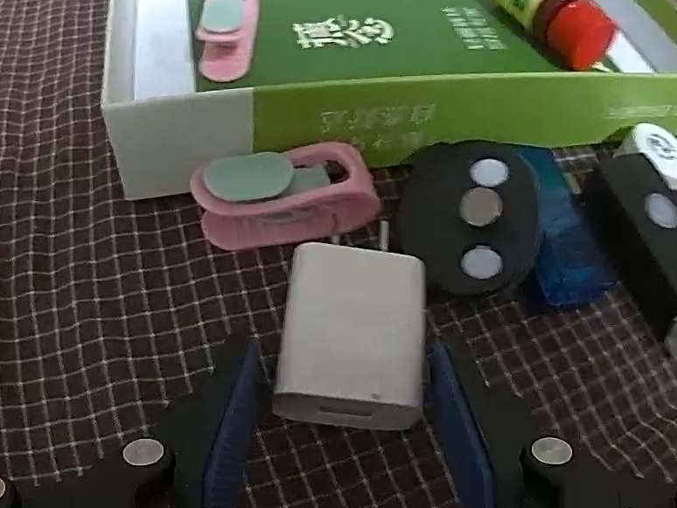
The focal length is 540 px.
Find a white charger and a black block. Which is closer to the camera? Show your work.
White charger: pixel (352, 342), depth ≈ 11.4 cm
Black block: pixel (663, 254), depth ≈ 13.7 cm
Depths: 11.4 < 13.7
Closer: white charger
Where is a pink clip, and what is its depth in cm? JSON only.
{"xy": [227, 40], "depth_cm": 16.6}
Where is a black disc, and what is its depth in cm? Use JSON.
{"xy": [471, 219], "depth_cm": 13.8}
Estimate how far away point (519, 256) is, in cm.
13.5
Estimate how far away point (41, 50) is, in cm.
19.0
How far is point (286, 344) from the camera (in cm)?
11.3
